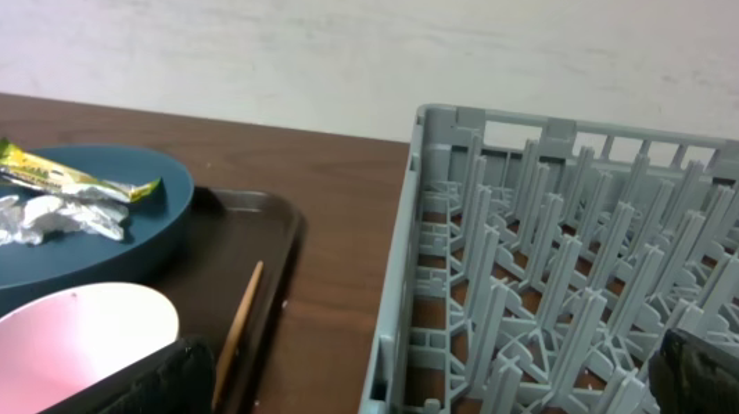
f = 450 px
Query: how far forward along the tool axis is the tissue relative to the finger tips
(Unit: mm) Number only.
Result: 232
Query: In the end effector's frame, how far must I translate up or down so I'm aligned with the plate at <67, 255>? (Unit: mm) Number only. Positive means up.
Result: -107
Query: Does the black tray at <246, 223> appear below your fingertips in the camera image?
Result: no
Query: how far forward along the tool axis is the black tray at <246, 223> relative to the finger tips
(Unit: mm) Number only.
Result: 304
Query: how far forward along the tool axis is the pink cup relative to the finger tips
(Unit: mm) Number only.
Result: 91
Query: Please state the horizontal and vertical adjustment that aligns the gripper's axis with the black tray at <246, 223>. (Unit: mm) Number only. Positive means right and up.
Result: -171, -118
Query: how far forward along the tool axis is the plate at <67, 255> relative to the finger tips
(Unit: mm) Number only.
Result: 226
